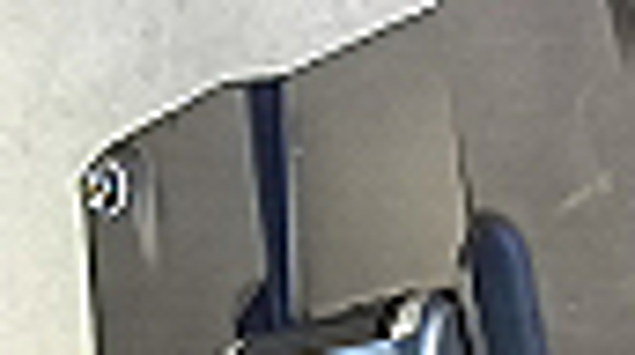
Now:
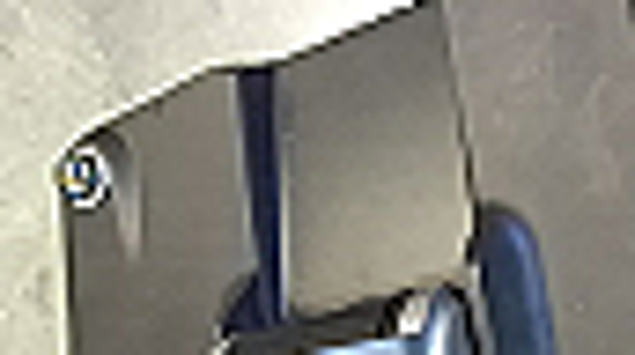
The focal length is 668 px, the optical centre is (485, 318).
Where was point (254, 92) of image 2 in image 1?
[263, 106]
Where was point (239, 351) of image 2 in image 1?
[253, 350]
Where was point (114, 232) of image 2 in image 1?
[135, 240]
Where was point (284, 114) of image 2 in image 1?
[291, 127]
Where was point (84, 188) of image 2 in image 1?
[107, 197]
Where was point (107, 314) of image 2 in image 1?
[127, 318]
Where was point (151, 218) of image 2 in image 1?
[167, 227]
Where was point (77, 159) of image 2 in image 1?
[99, 171]
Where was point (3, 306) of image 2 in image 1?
[32, 311]
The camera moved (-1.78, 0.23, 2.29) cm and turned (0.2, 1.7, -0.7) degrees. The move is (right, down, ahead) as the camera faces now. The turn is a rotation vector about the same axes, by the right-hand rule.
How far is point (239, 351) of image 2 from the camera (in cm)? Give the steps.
Same point in image 1: (253, 350)
Lens distortion: small
Without the rotation = (253, 350) rotated by (-0.2, -1.7, 0.7) degrees = (230, 350)
Shift in x = 230 - 239 = -9 px, too small to triangulate
Estimated depth: about 42.8 cm
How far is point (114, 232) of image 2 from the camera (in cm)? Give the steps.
Same point in image 1: (135, 240)
Lens distortion: small
Without the rotation = (135, 240) rotated by (-0.2, -1.7, 0.7) degrees = (110, 237)
Shift in y = 237 - 232 = 5 px, too small to triangulate
Estimated depth: about 60.1 cm
